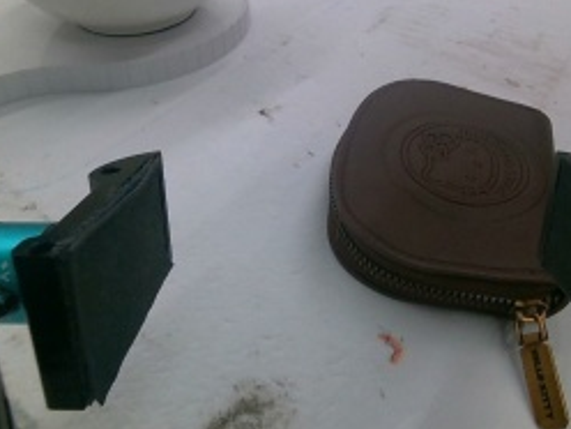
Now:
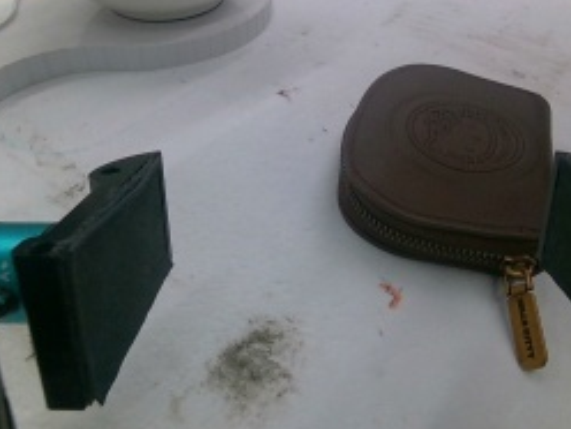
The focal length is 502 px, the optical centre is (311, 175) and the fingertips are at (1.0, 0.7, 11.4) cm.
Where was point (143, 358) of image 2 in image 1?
out of view
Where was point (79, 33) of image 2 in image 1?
[39, 51]
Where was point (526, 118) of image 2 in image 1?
[527, 139]
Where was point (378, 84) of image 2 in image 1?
[368, 103]
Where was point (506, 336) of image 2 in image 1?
[520, 393]
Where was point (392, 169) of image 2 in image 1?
[386, 203]
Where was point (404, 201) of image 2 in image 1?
[402, 243]
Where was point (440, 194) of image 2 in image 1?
[442, 233]
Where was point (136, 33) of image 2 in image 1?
[103, 49]
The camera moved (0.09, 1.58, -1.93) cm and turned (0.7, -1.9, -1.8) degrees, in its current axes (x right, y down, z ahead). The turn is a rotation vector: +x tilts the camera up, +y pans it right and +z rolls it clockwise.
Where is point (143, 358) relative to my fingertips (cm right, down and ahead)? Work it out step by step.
Match in image 1: out of view, so can't triangulate
Depth by eye ≈ 15.9 cm
Right of the camera = (x - centre x) * depth / focal length = (143 - 311) * 15.9 / 502 = -5.3 cm
Down from the camera = (y - centre y) * depth / focal length = (358 - 175) * 15.9 / 502 = 5.8 cm
From the fingertips = (right, down, depth) - fingertips = (-5.3, 5.8, 15.9) - (1.0, 0.7, 11.4) = (-6.3, 5.1, 4.5) cm
Would the fingertips close on that exact spot? no
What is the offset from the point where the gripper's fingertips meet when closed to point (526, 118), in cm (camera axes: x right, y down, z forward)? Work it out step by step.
Match in image 1: (527, 139)
Lens distortion: small
Without the rotation = (527, 139) rotated by (-0.7, 1.9, 1.8) degrees = (548, 152)
Parallax in y = 152 - 118 = 34 px
Pixels from centre = 152 - 175 = -23 px
Depth = (focal length * move down - pixels from centre * move ahead) / parallax = (502 * 1.58 - (-23) * (-1.93)) / 34 = (793.16 - 44.39) / 34 = 748.77 / 34 = 22.0 cm
Right of the camera = (x - centre x) * depth / focal length = (526 - 311) * 22.0 / 502 = 9.4 cm
Down from the camera = (y - centre y) * depth / focal length = (118 - 175) * 22.0 / 502 = -2.5 cm
From the fingertips = (right, down, depth) - fingertips = (9.4, -2.5, 22.0) - (1.0, 0.7, 11.4) = (8.4, -3.2, 10.6) cm
Would the fingertips close on that exact spot? no
